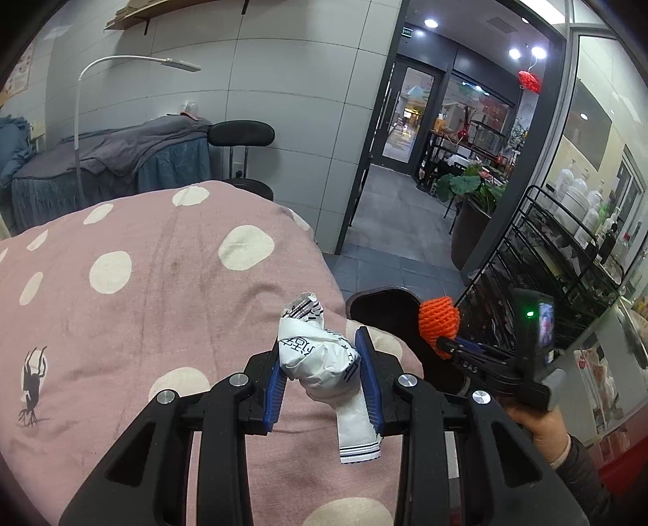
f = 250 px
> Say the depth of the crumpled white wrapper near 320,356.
9.5 cm.
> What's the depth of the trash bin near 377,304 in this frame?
57.1 cm.
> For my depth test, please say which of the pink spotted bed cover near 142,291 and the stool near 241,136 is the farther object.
The stool.
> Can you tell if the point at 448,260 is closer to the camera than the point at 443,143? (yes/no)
Yes.
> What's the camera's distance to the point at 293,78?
89.5 cm.
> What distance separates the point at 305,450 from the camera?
13.9 cm.
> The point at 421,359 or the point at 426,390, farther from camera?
The point at 421,359.
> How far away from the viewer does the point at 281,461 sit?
13.0 cm.
